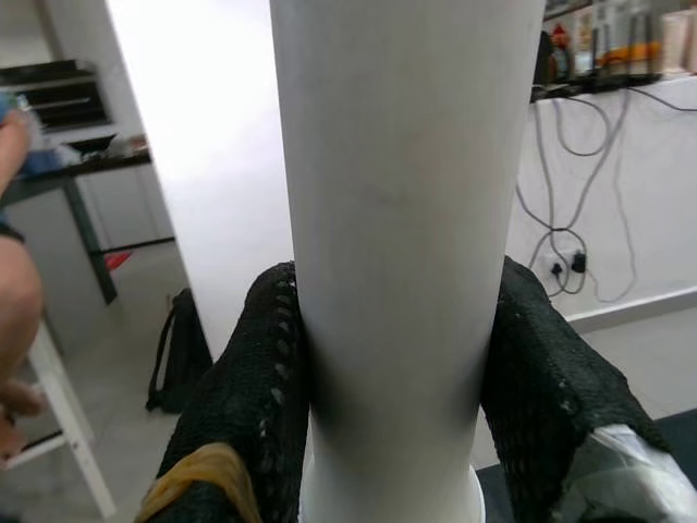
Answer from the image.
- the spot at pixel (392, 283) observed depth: 6.1 cm
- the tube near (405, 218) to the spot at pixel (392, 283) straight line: 1.0 cm
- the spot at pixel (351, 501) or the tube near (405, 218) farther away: The spot at pixel (351, 501)
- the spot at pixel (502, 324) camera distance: 7.3 cm
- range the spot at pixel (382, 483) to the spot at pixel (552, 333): 4.2 cm
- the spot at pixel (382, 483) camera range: 8.1 cm
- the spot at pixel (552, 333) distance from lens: 6.6 cm
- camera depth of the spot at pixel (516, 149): 6.0 cm
